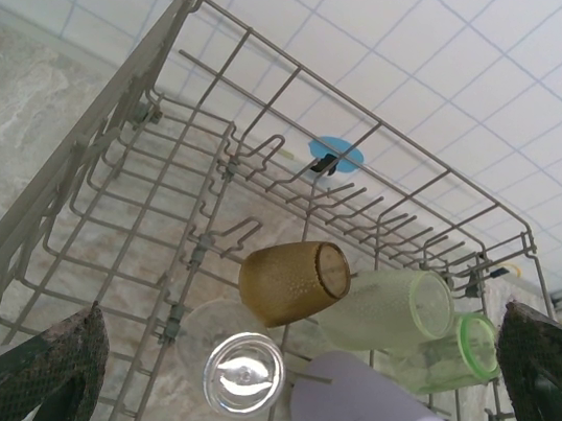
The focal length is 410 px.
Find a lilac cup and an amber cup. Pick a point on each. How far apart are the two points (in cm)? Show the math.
Lilac cup: pixel (368, 398), depth ≈ 31.3 cm
Amber cup: pixel (290, 284), depth ≈ 34.0 cm
Gap across the image ≈ 10.1 cm
Depth gap = 34.0 − 31.3 = 2.7 cm
Distance = √(gap across the image² + depth gap²) = √(10.1² + 2.7²) = 10.5 cm
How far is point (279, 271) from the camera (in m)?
0.350
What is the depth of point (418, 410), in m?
0.288
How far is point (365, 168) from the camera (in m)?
0.608
